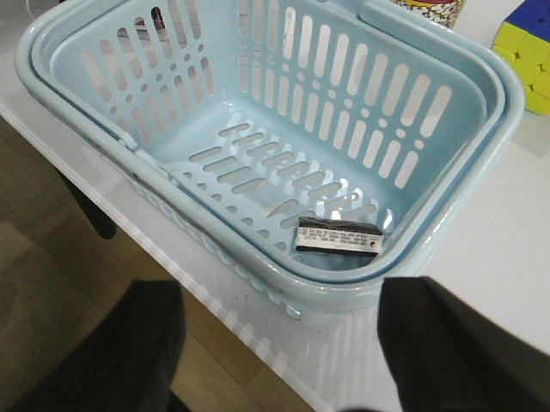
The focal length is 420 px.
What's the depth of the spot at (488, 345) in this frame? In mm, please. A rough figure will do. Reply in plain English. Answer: Roughly 78 mm from the viewpoint.
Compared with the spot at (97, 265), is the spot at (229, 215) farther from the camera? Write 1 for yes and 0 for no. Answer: 0
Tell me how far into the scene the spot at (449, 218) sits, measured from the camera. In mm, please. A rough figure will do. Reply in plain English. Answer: Its depth is about 229 mm.
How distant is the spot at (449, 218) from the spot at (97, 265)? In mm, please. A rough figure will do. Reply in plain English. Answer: About 1219 mm apart.
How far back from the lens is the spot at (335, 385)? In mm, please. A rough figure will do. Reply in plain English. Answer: Approximately 357 mm.
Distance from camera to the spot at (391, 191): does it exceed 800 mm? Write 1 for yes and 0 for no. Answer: 0
